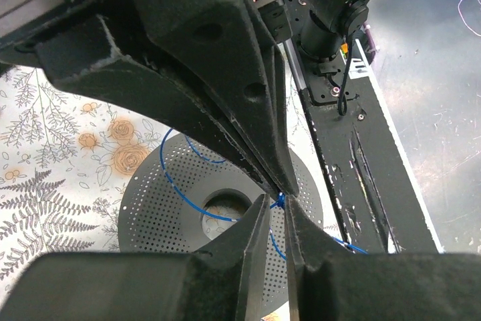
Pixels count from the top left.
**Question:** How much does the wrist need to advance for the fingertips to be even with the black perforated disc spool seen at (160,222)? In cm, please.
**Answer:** 5.0 cm

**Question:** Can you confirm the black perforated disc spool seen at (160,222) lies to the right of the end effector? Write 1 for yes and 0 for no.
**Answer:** 0

